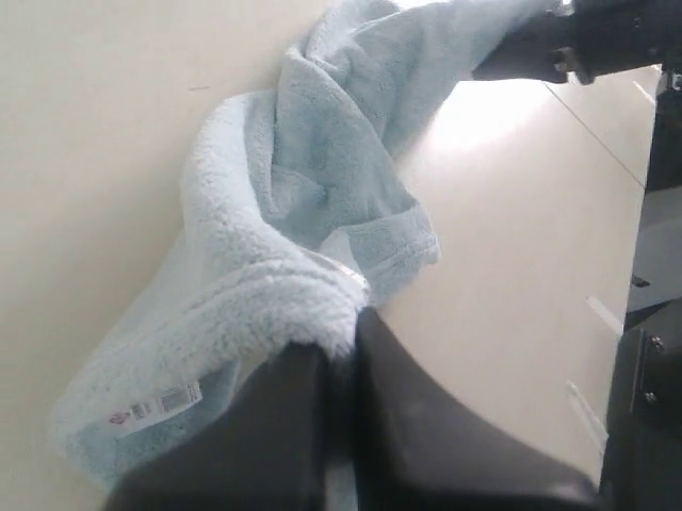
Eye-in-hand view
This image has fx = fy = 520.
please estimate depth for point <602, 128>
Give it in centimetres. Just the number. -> 75.9
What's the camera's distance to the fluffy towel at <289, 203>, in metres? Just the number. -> 0.366
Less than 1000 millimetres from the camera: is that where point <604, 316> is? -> Yes.
